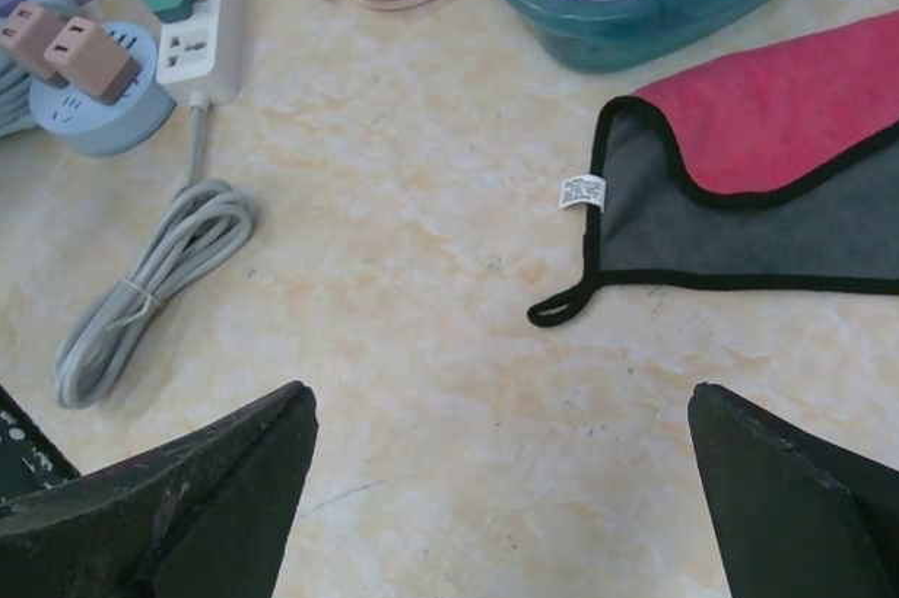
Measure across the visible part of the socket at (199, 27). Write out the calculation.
Actual size: about 5.7 cm
Edge pixels: (163, 25), (241, 30)
Apparent size = sqrt((241 - 163)^2 + (30 - 25)^2) = 78 px
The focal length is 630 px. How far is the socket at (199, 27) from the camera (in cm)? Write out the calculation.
Distance from the camera = focal length * actual size / apparent size = 630 * 5.7 / 78 = 46.0 cm
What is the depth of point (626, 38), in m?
0.378
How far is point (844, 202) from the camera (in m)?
0.385
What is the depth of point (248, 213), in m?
0.436
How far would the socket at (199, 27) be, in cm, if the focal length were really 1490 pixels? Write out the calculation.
Distance from the camera = focal length * actual size / apparent size = 1490 * 5.7 / 78 = 108.9 cm
